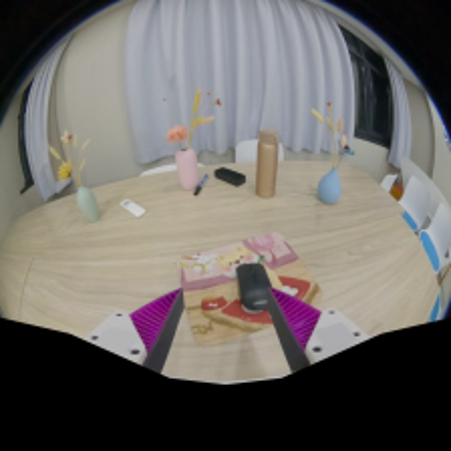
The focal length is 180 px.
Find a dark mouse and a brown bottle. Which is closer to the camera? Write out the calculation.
Dark mouse: at (254, 284), depth ≈ 28.9 cm
Brown bottle: at (268, 139), depth ≈ 43.1 cm
Depths: 28.9 < 43.1
Closer: dark mouse
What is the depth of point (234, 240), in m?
0.421
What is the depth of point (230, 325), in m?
0.265
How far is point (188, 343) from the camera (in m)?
0.240
